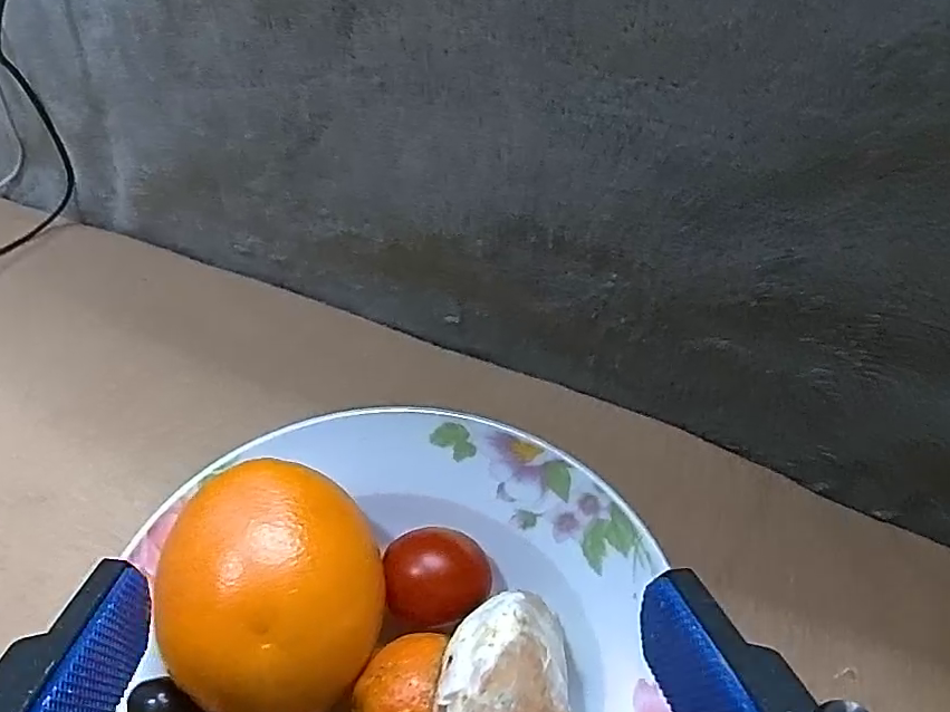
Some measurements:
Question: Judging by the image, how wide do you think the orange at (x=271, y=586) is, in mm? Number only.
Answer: 61

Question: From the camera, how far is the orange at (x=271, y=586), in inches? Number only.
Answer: 6.2

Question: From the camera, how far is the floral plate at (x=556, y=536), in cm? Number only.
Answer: 19.6

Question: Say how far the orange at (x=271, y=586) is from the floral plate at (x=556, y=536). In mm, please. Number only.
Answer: 86

